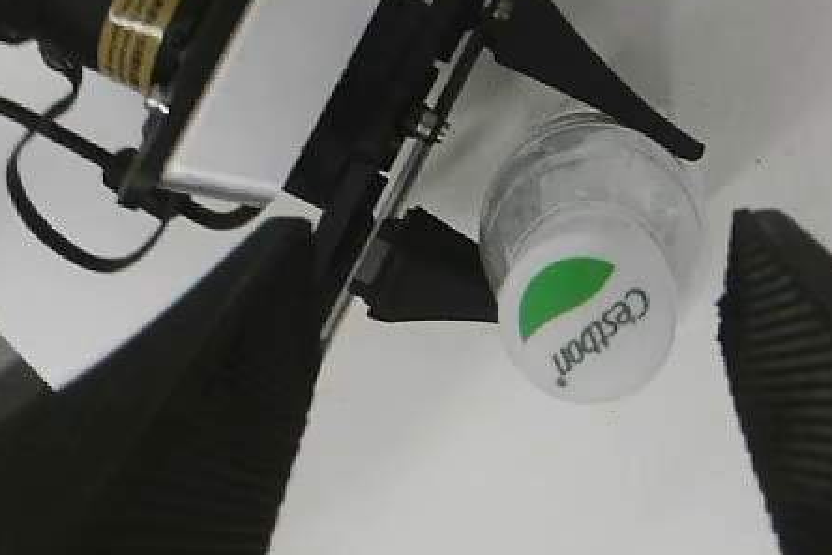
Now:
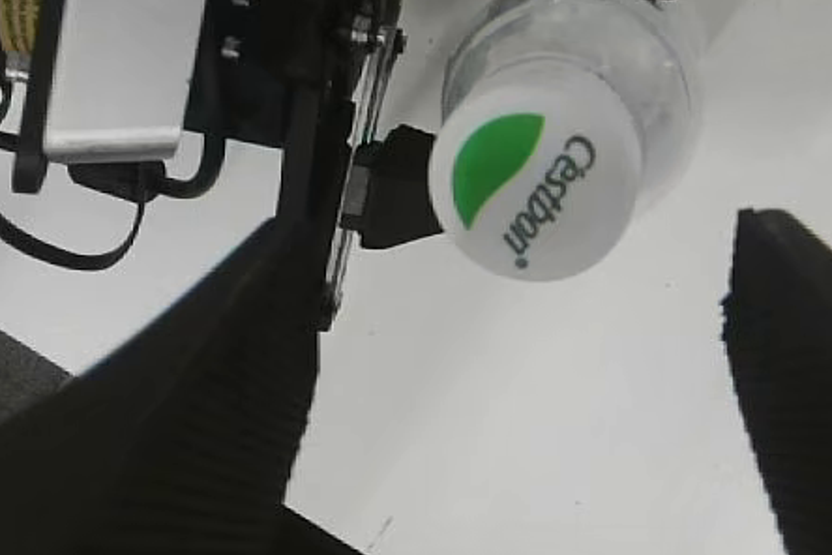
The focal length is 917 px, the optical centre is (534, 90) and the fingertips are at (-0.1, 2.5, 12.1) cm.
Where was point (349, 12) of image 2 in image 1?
[419, 104]
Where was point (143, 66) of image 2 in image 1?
[268, 126]
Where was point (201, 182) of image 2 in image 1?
[236, 218]
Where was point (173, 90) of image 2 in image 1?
[285, 152]
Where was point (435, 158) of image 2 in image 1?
[511, 278]
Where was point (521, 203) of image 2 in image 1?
[576, 333]
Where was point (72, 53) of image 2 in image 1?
[213, 104]
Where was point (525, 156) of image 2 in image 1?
[589, 295]
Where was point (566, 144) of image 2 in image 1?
[626, 293]
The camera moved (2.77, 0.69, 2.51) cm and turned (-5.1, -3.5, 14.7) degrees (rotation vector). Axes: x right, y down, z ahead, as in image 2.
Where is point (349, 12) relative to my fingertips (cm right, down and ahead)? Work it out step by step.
Match in image 1: (419, 104)
Lens distortion: small
With the camera's turn undone = (419, 104) rotated by (5.1, 3.5, -14.7) degrees = (472, 45)
Disparity in x = 472 - 349 = 123 px
Pixels from centre = 472 - 534 = -62 px
Depth = (focal length * move right - pixels from centre * move ahead) / disparity = (917 * 2.77 - (-62) * 2.51) / 123 = (2540.09 - (-155.62)) / 123 = 2695.71 / 123 = 21.9 cm
Right of the camera = (x - centre x) * depth / focal length = (349 - 534) * 21.9 / 917 = -4.4 cm
Down from the camera = (y - centre y) * depth / focal length = (12 - 90) * 21.9 / 917 = -1.9 cm
From the fingertips = (right, down, depth) - fingertips = (-4.4, -1.9, 21.9) - (-0.1, 2.5, 12.1) = (-4.3, -4.4, 9.8) cm
Would closing now pinch that exact spot? no
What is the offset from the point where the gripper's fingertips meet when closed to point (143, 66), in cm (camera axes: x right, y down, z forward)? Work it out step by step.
Match in image 1: (268, 126)
Lens distortion: small
With the camera's turn undone = (268, 126) rotated by (5.1, 3.5, -14.7) degrees = (335, 103)
Disparity in x = 335 - 143 = 192 px
Pixels from centre = 335 - 534 = -199 px
Depth = (focal length * move right - pixels from centre * move ahead) / disparity = (917 * 2.77 - (-199) * 2.51) / 192 = (2540.09 - (-499.49)) / 192 = 3039.58 / 192 = 15.8 cm
Right of the camera = (x - centre x) * depth / focal length = (143 - 534) * 15.8 / 917 = -6.7 cm
Down from the camera = (y - centre y) * depth / focal length = (66 - 90) * 15.8 / 917 = -0.4 cm
From the fingertips = (right, down, depth) - fingertips = (-6.7, -0.4, 15.8) - (-0.1, 2.5, 12.1) = (-6.6, -2.9, 3.7) cm
Would closing now pinch that exact spot? no
